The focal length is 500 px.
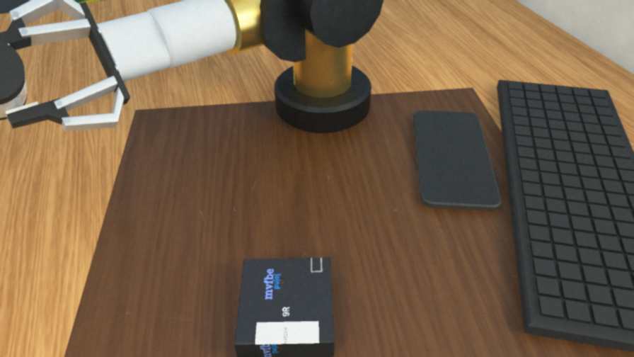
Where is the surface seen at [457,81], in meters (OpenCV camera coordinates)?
(0.185, -0.128, 0.652)

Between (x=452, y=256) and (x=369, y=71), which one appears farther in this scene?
(x=369, y=71)

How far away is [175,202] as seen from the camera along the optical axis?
0.487 metres

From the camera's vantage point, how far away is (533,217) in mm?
445

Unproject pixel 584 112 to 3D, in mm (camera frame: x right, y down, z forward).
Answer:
(306, -75, 566)

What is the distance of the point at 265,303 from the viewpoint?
37.5 centimetres

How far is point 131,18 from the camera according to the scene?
44.4cm

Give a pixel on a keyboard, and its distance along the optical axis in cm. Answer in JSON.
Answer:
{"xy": [570, 212], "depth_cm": 45.0}

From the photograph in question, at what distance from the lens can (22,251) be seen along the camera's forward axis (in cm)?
44.3

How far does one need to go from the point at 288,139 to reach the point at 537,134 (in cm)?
27.2

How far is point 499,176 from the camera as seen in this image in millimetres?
511

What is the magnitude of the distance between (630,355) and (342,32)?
1.208 ft

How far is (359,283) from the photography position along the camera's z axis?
41.4 cm

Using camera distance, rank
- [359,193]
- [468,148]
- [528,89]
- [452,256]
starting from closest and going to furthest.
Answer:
[452,256] < [359,193] < [468,148] < [528,89]

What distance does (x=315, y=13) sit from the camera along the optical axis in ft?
1.532

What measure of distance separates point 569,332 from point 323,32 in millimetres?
334

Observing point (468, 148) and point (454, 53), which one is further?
point (454, 53)

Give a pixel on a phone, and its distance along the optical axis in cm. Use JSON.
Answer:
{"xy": [453, 161], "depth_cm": 51.7}

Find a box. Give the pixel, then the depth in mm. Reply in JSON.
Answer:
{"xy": [285, 309], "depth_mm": 371}

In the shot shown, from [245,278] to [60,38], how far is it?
10.38 inches
